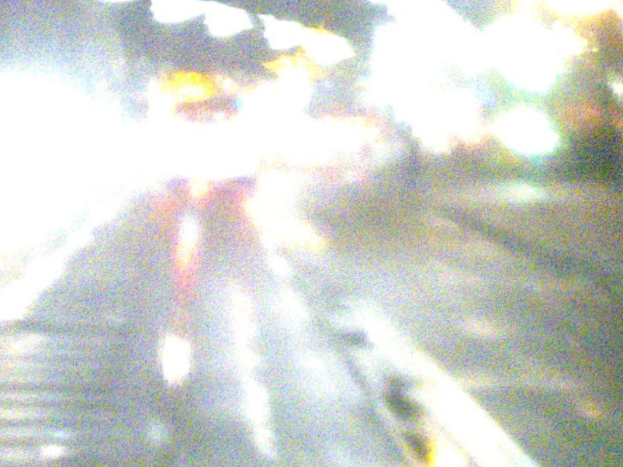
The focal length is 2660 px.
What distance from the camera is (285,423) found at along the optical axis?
44.9 ft

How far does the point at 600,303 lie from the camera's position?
25.3 metres

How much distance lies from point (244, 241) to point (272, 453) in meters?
40.8

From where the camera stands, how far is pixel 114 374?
54.8 ft

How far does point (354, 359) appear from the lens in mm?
17784

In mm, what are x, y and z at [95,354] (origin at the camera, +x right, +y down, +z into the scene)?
(-1450, 804, 17854)

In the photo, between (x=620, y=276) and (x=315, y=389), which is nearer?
(x=315, y=389)

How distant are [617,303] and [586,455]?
12.4m

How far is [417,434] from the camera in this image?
43.6ft

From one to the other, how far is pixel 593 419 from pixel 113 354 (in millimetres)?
4697

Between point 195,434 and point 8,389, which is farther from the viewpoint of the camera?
point 8,389

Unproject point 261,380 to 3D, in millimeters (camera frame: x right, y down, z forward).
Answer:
(-311, 900, 16454)

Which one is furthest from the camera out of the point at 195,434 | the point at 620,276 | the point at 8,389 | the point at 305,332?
the point at 620,276

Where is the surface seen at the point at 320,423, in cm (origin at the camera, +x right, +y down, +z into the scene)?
(5, 101, 1418)

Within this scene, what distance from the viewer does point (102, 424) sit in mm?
13900

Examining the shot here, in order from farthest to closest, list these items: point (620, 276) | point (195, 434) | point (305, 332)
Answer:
1. point (620, 276)
2. point (305, 332)
3. point (195, 434)

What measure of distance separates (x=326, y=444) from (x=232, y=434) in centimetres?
63

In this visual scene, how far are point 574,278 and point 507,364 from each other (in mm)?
10254

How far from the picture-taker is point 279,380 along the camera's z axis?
16.3 meters

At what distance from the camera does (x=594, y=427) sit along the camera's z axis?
47.0 feet

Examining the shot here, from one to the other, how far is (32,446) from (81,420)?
1.75 metres

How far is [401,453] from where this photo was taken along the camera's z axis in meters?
12.8
